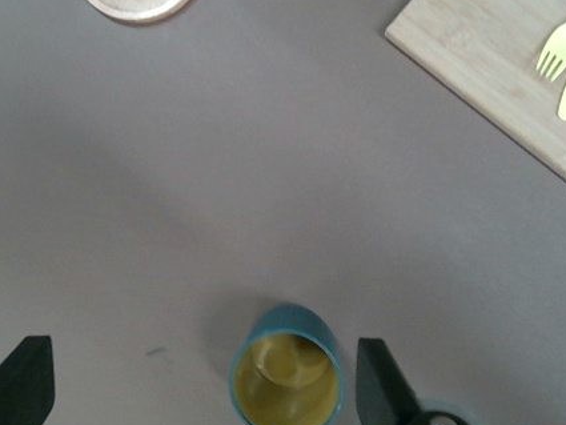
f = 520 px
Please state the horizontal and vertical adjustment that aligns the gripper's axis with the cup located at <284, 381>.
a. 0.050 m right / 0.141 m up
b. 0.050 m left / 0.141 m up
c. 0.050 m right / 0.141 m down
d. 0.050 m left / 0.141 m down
c. 0.050 m right / 0.141 m down
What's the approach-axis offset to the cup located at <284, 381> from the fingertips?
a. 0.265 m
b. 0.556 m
a. 0.265 m
